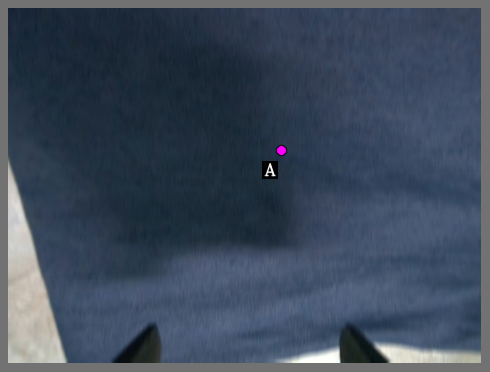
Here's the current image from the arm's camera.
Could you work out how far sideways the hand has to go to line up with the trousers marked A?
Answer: Right: 1.6 centimetres.
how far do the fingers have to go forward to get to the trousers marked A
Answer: 5.5 centimetres.
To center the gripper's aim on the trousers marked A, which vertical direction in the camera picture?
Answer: Up.
